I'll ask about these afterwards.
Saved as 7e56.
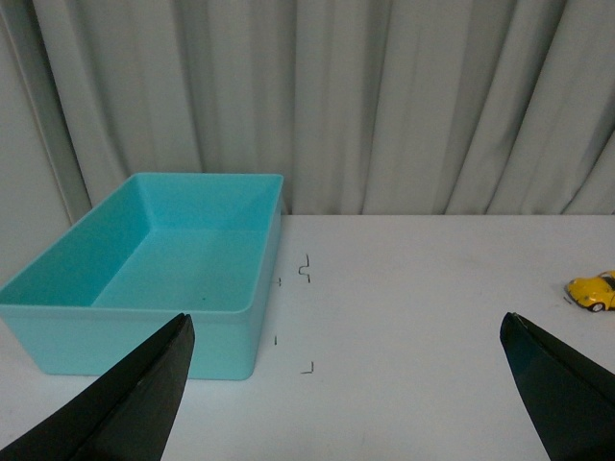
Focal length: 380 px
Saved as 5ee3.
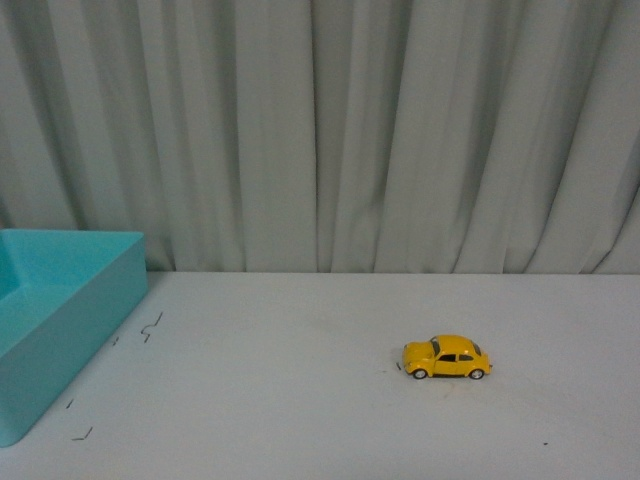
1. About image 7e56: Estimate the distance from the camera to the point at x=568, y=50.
51.8 centimeters
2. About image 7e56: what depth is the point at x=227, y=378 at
38.9 centimeters
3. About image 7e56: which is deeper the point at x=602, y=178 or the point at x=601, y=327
the point at x=602, y=178
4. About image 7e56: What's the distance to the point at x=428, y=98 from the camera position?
55.4 centimeters
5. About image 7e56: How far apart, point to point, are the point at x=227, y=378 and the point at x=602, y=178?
66.4 centimeters
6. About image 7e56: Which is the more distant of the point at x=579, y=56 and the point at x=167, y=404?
the point at x=579, y=56
